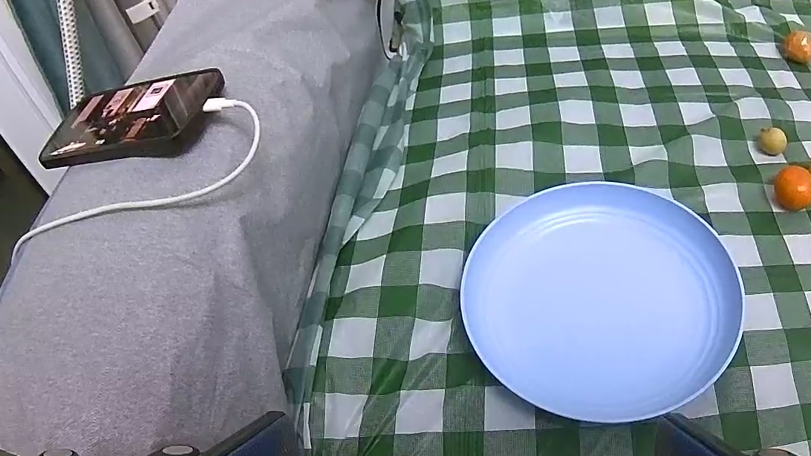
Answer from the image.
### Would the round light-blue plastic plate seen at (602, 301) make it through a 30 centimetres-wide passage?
Yes.

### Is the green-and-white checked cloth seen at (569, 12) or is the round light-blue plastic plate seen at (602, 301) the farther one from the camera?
The green-and-white checked cloth.

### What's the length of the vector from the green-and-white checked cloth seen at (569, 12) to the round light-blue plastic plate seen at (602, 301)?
40 centimetres.

